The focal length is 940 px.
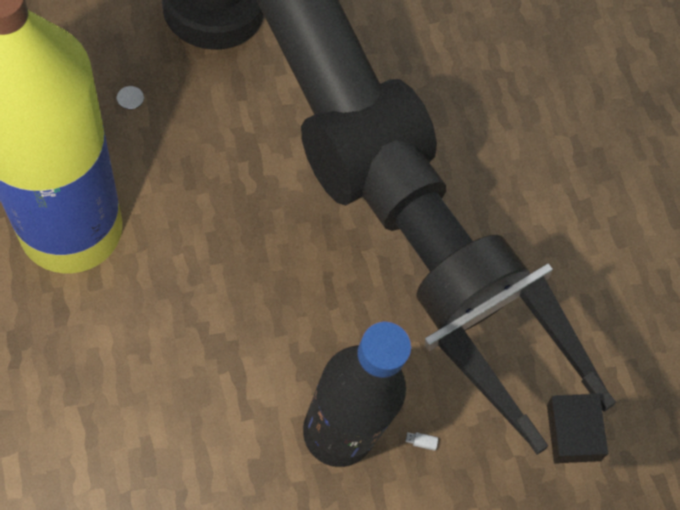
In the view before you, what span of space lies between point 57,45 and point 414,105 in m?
0.28

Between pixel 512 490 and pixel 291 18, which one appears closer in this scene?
pixel 291 18

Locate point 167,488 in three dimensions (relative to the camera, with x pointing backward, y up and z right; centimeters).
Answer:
(-74.2, -18.4, -13.6)

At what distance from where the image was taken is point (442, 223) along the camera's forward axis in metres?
0.71

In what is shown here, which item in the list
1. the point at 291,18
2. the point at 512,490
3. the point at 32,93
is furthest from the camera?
the point at 512,490

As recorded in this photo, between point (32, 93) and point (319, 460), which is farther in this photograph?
point (319, 460)

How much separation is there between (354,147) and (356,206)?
0.15 m

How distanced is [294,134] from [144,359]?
254 millimetres

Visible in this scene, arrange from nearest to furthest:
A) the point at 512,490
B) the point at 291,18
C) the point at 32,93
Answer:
the point at 32,93, the point at 291,18, the point at 512,490

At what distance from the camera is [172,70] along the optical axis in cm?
89.4

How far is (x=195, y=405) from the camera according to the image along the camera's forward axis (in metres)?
0.77

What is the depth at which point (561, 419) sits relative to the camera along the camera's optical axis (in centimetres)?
64.8

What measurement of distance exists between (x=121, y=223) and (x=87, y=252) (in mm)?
56

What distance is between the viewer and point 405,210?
71.7 cm

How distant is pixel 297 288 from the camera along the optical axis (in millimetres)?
822

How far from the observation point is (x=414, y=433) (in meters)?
0.78

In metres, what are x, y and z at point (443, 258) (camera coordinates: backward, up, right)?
(-0.698, -0.003, 0.077)

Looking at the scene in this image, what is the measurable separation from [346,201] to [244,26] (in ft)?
0.79

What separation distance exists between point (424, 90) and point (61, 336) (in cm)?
41.2

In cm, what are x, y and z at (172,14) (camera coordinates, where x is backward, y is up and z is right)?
(-88.1, 22.5, -15.7)

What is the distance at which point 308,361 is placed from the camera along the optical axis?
0.80 metres

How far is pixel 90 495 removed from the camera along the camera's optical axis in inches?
28.83
